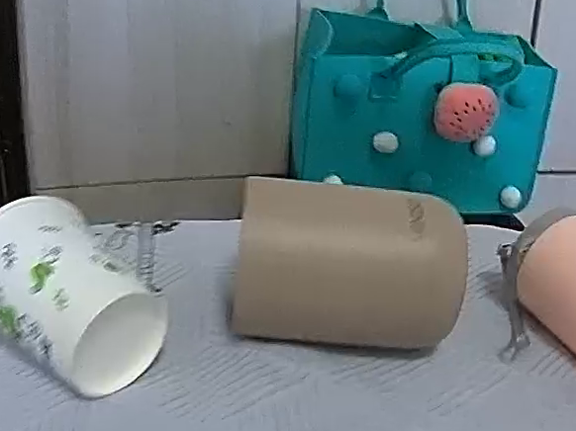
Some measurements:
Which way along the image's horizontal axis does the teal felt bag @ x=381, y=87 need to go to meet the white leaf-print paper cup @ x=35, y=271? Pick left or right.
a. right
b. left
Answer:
b
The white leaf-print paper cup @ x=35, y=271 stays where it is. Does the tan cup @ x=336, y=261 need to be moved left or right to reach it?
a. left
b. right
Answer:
a
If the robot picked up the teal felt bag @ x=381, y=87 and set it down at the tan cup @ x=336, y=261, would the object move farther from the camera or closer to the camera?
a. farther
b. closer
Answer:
b
